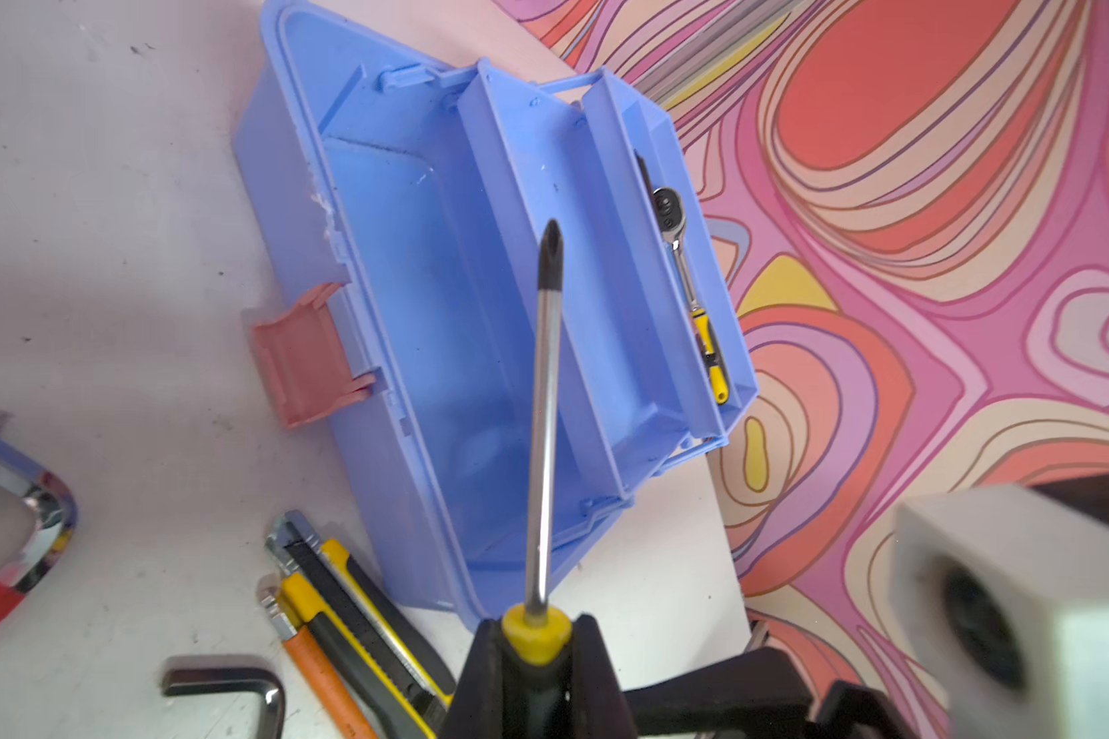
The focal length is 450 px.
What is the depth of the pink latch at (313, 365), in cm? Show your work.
Actual span ≈ 4.7 cm
Opposite edges: (293, 307), (330, 413)
Span in the image = √((330 - 293)² + (413 - 307)²) = 112 px
Depth = focal length × actual span / span in the image = 450 × 4.7 / 112 = 18.9 cm
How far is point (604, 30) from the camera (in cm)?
57.6
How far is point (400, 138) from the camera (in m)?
0.289
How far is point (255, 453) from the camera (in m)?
0.202
